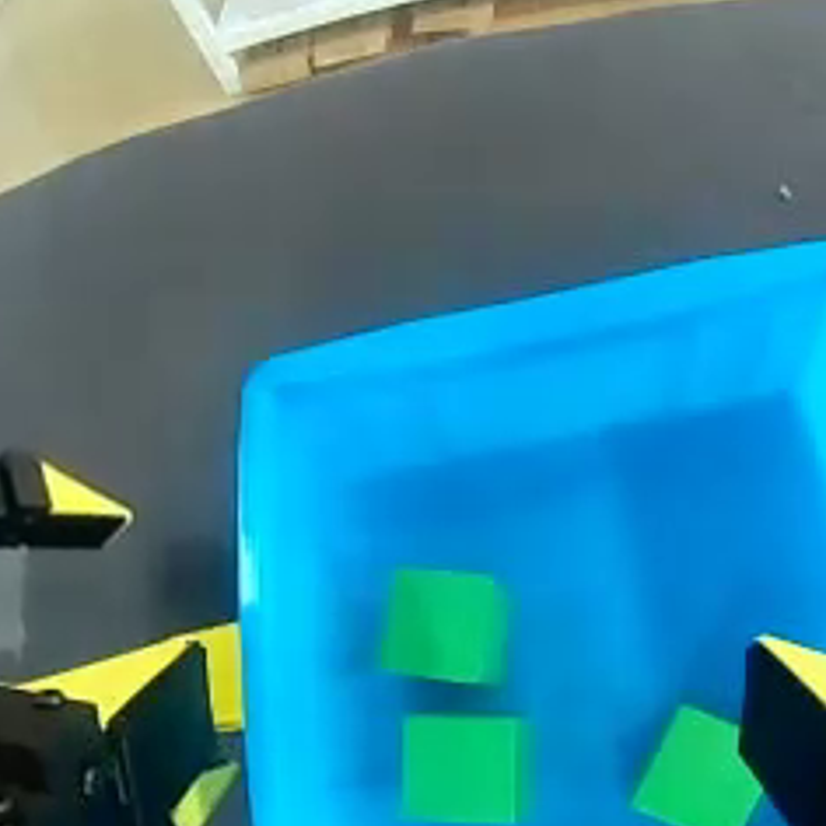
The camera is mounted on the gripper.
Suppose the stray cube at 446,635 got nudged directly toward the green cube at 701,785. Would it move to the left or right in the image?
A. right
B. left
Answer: A
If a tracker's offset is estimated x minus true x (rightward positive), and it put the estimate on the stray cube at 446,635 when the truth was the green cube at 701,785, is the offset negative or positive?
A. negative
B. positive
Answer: A
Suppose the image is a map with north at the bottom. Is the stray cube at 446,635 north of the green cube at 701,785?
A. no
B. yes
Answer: A
